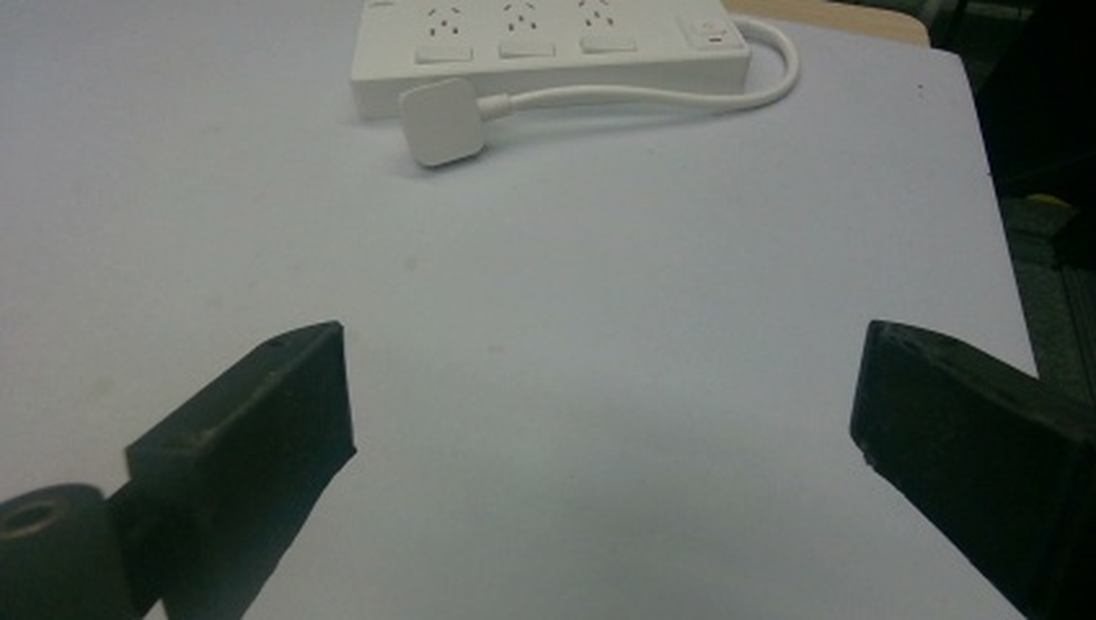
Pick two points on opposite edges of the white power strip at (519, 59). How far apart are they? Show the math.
Actual size: about 20.9 cm
Edge pixels: (355, 59), (748, 59)
Apparent size = 748 - 355 = 393 px
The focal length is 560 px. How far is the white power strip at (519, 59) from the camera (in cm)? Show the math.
Depth = focal length * actual size / apparent size = 560 * 20.9 / 393 = 29.8 cm
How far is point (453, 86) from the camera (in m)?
0.261
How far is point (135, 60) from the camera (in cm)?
34.4
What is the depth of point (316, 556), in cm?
16.9
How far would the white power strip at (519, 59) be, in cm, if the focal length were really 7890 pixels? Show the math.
Depth = focal length * actual size / apparent size = 7890 * 20.9 / 393 = 419.6 cm
